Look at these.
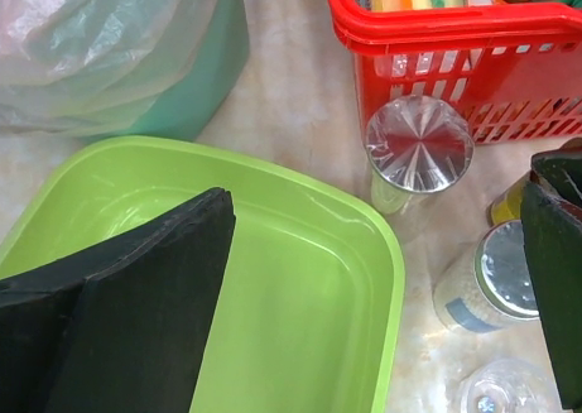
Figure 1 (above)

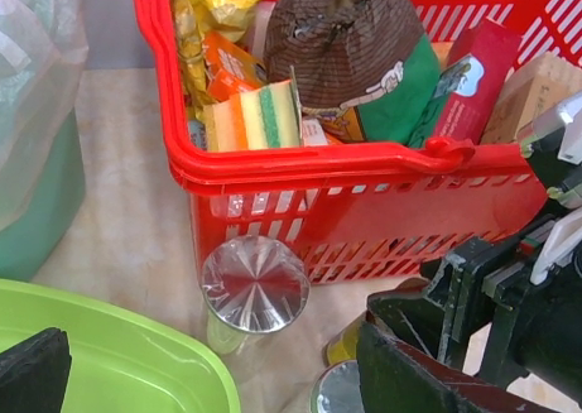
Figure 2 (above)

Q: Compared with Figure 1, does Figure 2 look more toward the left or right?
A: Right
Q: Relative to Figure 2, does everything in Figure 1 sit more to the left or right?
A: Right
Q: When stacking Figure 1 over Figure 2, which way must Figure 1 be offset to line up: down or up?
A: Down
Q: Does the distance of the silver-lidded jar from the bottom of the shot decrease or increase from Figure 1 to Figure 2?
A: Decrease
